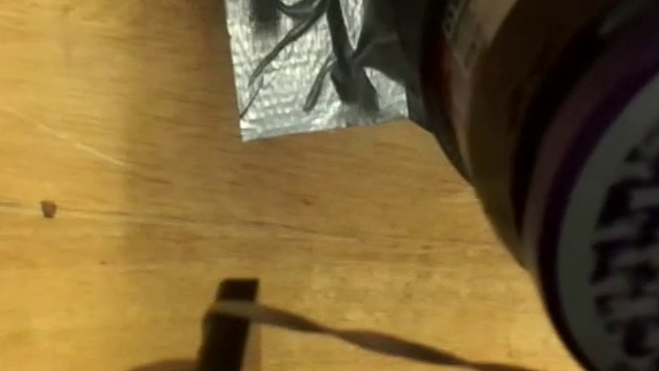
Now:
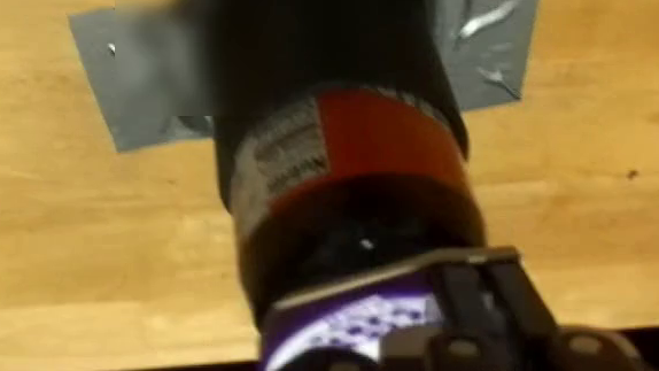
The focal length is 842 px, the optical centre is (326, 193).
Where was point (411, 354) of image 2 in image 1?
on the gripper
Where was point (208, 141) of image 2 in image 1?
[366, 127]
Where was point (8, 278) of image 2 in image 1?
[59, 345]
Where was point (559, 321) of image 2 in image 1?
on the gripper
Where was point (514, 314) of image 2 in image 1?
on the gripper
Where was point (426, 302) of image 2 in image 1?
moved
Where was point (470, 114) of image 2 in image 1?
out of view
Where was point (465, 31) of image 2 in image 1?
out of view
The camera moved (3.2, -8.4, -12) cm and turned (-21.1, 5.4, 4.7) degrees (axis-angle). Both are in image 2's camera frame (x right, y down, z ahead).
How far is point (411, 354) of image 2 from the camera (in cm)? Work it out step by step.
In image 1: it moves with the camera, so can't triangulate
Depth ≈ 12.7 cm
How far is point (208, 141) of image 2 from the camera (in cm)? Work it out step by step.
In image 1: (366, 127)
Lens distortion: small
Without the rotation = (366, 127) rotated by (21.1, -5.4, -4.7) degrees = (266, -210)
Parallax in y = -210 − 141 = -351 px
Pixels from centre = -210 − 193 = -403 px
Depth = (focal length × move down − pixels from centre × move ahead) ÷ parallax = (842 × (-8.4) − (-403) × (-12)) ÷ (-351) = (-7072.8 − 4836) ÷ (-351) = -11908.8 ÷ (-351) = 33.9 cm
